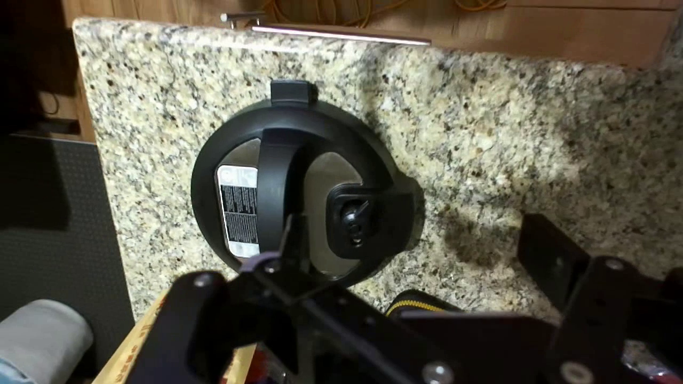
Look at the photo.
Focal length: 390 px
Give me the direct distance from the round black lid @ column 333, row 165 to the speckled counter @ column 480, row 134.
148 millimetres
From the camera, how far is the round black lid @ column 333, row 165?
366 millimetres
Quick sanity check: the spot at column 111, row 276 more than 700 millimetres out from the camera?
yep
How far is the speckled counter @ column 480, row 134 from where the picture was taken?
384 millimetres
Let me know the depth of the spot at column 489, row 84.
363 millimetres
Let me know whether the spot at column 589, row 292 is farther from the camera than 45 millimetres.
yep
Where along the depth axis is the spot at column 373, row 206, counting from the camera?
370 millimetres
